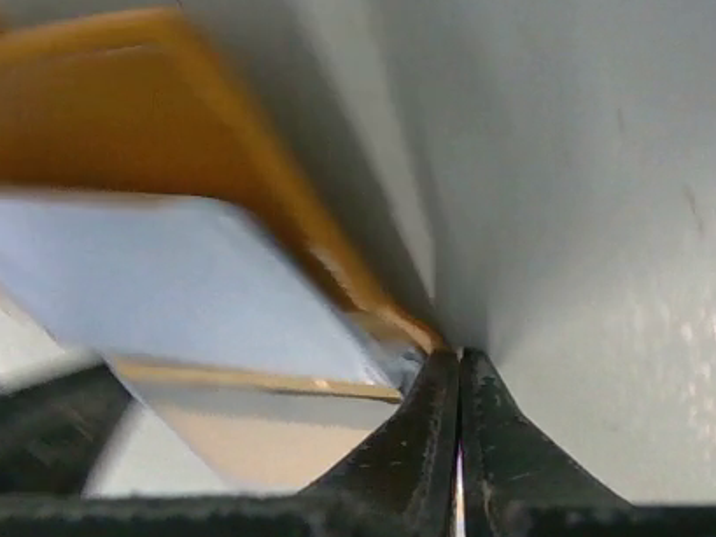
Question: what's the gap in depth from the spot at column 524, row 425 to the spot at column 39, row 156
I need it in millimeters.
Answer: ~39 mm

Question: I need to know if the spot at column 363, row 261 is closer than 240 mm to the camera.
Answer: yep

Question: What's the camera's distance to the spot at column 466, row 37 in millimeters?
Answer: ~97 mm

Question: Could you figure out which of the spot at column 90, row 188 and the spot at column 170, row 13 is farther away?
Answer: the spot at column 90, row 188

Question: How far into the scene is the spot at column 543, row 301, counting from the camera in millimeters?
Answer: ~126 mm

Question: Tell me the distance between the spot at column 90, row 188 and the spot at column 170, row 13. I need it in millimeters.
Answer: ~39 mm

